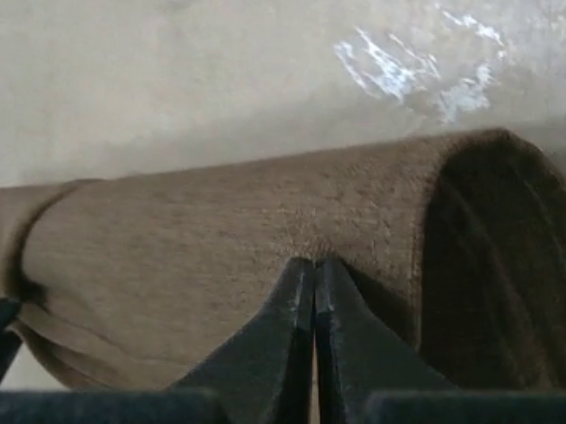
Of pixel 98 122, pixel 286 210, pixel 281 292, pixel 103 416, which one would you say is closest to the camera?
pixel 103 416

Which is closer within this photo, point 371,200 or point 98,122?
point 371,200

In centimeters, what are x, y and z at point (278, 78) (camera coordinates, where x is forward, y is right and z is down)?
(19.5, -0.1, -3.8)

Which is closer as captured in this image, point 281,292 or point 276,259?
point 281,292

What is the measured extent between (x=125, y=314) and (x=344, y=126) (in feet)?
0.361

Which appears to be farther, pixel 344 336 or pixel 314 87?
pixel 314 87

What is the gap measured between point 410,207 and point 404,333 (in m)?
0.025

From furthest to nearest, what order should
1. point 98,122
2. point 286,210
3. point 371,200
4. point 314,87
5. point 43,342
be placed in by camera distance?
point 43,342
point 98,122
point 314,87
point 286,210
point 371,200

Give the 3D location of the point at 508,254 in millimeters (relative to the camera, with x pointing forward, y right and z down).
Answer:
(148, 50, 9)

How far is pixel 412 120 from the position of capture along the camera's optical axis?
16.6 centimetres

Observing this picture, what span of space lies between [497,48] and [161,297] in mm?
129

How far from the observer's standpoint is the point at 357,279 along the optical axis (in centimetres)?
14.3

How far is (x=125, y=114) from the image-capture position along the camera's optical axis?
0.256m

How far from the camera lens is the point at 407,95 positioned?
0.165m

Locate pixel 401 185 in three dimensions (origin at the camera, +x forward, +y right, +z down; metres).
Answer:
(0.137, 0.024, -0.005)

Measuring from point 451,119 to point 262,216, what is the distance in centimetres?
5.2

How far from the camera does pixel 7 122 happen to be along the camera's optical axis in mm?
329

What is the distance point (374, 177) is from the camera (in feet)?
0.470

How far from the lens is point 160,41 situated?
23.0cm

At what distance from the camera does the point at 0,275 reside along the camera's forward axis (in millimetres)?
312

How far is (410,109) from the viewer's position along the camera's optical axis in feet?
0.543

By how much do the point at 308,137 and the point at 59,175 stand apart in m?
0.153

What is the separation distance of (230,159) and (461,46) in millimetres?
90
